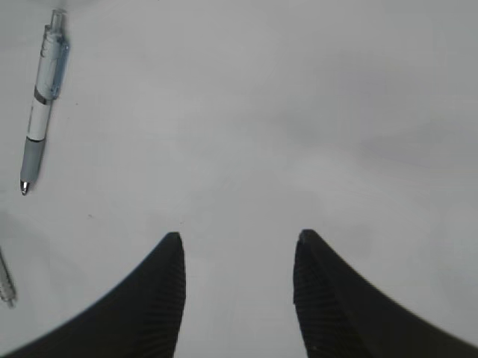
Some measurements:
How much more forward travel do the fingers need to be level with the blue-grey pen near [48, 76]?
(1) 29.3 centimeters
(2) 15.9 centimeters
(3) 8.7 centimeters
2
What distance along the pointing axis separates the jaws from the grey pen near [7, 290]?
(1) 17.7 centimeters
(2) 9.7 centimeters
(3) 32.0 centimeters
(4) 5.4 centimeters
1
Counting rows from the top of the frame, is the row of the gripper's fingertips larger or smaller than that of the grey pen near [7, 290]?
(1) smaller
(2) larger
1
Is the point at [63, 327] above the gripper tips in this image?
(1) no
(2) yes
1
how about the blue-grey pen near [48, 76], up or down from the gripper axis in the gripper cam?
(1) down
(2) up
2
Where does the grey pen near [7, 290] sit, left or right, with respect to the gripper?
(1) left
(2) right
1
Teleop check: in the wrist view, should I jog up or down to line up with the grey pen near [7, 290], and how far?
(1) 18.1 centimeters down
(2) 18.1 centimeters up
1
